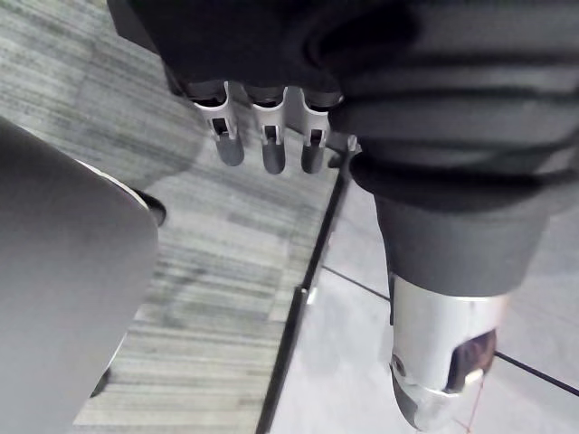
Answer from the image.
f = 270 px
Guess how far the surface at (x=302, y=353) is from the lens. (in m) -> 0.671 m
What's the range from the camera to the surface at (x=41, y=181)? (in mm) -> 102 mm
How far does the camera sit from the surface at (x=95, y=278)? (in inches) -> 4.6 in
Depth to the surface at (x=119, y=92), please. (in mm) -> 512 mm
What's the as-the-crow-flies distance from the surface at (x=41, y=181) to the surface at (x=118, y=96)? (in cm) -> 52.5 cm
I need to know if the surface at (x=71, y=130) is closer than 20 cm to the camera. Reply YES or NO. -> NO
